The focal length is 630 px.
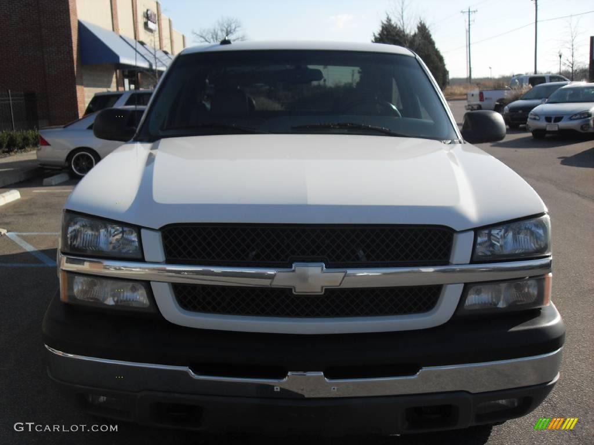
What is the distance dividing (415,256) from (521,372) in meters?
0.59

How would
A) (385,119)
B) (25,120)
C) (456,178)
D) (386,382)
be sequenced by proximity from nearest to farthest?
(386,382), (456,178), (385,119), (25,120)

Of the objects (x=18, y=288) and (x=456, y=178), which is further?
(x=18, y=288)

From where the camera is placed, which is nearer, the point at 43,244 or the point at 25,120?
the point at 43,244

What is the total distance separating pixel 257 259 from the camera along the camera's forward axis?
7.88 ft

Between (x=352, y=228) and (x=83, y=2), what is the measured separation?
2554 centimetres

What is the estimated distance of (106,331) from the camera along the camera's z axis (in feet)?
7.86

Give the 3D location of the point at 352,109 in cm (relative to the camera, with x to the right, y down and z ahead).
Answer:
(34, -69, 385)

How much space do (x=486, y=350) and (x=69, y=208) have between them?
1724mm

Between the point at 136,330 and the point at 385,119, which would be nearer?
the point at 136,330

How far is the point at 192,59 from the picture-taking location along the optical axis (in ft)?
13.6

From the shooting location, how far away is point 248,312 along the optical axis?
2422mm

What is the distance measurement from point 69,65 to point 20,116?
105 inches

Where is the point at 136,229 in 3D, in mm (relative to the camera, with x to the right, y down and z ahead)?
(-622, 28, 2436)

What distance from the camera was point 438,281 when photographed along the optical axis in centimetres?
240

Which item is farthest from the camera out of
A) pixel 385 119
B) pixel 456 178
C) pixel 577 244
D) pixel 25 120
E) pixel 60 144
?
pixel 25 120

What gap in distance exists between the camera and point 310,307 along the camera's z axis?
2.39 meters

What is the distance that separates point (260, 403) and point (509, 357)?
94 cm

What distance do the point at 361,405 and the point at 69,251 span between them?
1.30 meters

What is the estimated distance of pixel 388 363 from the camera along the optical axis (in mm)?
2293

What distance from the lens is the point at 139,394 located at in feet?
7.66

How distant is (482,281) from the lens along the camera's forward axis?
2.45 meters

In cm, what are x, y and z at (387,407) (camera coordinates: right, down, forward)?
(33, 67, 229)
